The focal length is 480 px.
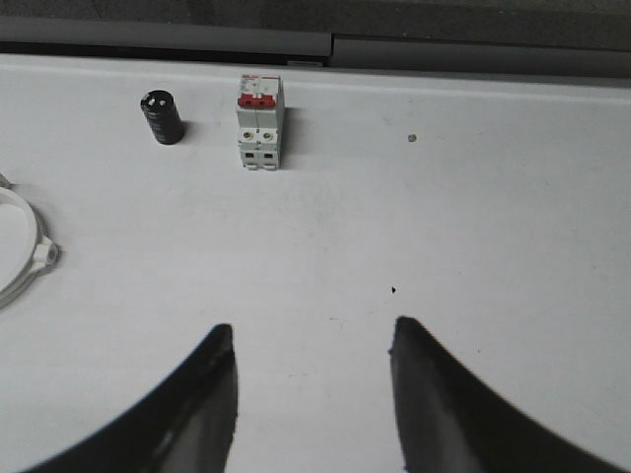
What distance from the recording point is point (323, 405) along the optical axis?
1.200 feet

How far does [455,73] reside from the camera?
53.6 cm

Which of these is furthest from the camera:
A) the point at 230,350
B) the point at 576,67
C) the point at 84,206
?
the point at 576,67

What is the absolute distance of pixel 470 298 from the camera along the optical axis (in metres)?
0.41

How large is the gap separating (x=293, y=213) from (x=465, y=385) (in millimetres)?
370

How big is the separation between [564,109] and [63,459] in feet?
1.83

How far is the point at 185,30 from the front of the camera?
1.647 ft

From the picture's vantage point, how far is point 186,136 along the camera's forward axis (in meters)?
0.49

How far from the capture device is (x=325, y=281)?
41.5 centimetres

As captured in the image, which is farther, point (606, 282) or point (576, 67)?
point (576, 67)

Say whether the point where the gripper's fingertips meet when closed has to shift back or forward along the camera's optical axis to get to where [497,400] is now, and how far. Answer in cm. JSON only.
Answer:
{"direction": "back", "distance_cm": 3.8}

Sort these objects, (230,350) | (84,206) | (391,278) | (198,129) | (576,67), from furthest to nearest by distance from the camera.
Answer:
(576,67)
(198,129)
(84,206)
(391,278)
(230,350)

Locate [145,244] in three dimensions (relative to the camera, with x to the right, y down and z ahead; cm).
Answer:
(-14.8, 1.8, 43.1)

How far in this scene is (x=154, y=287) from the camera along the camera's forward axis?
1.350 feet

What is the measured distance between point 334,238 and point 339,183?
60mm

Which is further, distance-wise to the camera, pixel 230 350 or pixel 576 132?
pixel 576 132

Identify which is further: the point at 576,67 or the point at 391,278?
the point at 576,67

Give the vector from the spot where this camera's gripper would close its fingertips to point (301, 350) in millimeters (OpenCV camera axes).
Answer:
(-12, 68, 269)

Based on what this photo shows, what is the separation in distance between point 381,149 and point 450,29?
5.05 inches

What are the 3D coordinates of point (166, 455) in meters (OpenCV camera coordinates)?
(-0.019, 0.030, 0.064)

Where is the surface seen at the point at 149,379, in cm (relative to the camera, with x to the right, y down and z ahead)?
(-12.5, 11.9, 37.4)

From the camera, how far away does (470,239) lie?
43.6 cm

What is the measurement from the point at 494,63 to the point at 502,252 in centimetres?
22.3

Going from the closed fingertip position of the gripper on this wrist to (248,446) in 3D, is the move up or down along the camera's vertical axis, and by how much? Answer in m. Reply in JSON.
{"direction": "down", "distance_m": 0.128}

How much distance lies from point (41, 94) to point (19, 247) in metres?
0.18

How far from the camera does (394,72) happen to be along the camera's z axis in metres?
0.54

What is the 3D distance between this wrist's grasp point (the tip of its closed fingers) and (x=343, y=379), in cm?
27.3
